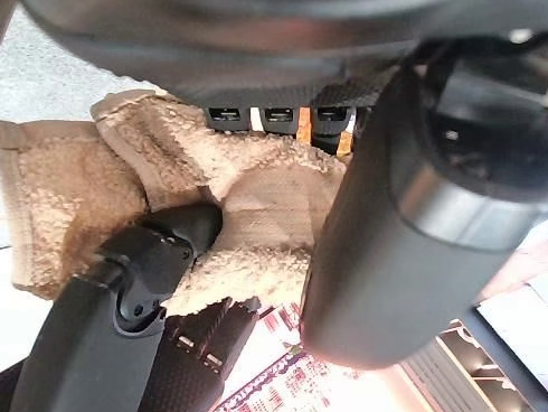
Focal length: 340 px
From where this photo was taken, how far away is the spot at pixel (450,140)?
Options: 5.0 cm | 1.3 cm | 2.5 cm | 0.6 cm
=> 5.0 cm
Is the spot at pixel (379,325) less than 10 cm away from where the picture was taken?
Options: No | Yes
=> Yes
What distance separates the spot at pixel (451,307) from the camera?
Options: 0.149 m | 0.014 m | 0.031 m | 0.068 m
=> 0.068 m
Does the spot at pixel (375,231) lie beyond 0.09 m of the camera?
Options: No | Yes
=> No
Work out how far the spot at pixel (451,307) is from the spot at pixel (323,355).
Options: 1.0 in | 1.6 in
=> 1.6 in
